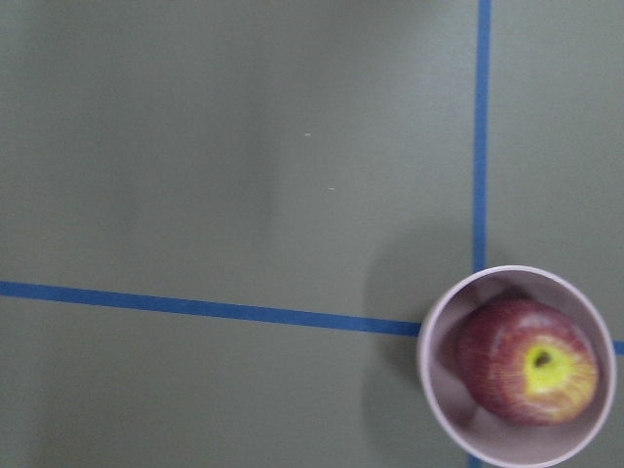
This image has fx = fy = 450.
How far off is the spot at pixel column 310, row 137 from whoever took this picture? 13.2 inches
How far back from the lens is the spot at pixel column 493, row 112? 13.6 inches
How far away does the spot at pixel column 42, row 278 sit from the point where this was shot? 12.4 inches
Give me the range from the camera to the spot at pixel column 107, row 191. 12.7 inches
I want to know how far the spot at pixel column 42, row 278 is from the spot at pixel column 41, row 63. 6.1 inches
How much distance separates the camera from the spot at pixel column 368, row 84? 13.5 inches
the depth at the spot at pixel column 465, row 17? 13.9 inches
I want to know how far the spot at pixel column 41, row 63 is from the camera. 12.9 inches
